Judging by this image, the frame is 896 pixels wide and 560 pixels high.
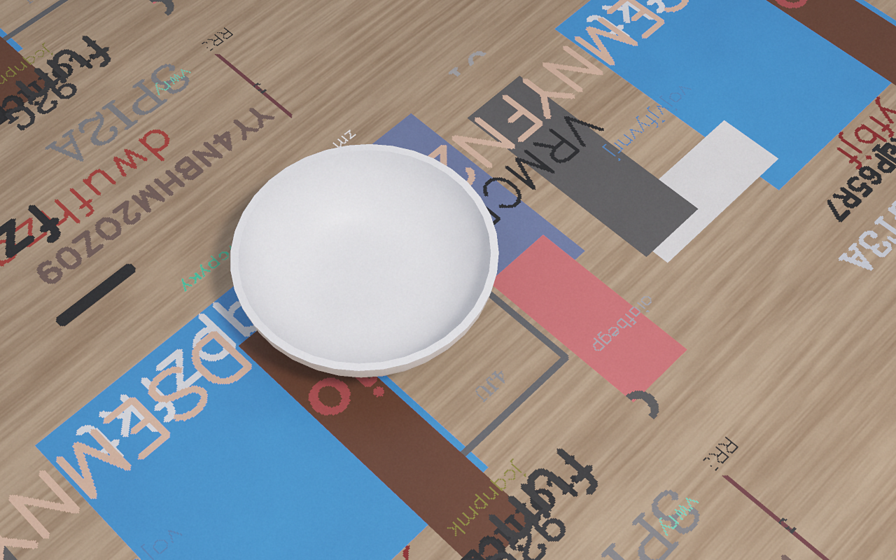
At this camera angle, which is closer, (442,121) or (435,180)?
(435,180)

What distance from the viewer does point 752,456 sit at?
0.507m

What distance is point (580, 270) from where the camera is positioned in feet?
1.804

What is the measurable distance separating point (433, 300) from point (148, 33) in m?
0.194

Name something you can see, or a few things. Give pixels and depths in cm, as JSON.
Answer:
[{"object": "bowl", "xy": [365, 260], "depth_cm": 54.8}]

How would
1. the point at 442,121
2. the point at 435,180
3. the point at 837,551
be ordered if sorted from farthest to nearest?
1. the point at 442,121
2. the point at 435,180
3. the point at 837,551

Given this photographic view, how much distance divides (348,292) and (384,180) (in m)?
0.049

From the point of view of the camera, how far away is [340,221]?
0.554 m

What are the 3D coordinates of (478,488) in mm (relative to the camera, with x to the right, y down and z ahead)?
(11, 77, 501)

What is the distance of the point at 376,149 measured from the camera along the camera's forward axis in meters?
0.543

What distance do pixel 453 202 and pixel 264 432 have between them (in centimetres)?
11.8

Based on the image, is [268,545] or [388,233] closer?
[268,545]

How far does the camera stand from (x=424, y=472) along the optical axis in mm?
504

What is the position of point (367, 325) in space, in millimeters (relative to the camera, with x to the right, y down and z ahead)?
(-31, 18, 532)

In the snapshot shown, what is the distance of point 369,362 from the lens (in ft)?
1.697

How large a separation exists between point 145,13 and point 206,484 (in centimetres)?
23.7

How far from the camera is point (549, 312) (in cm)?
54.0

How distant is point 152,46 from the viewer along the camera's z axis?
0.612 meters
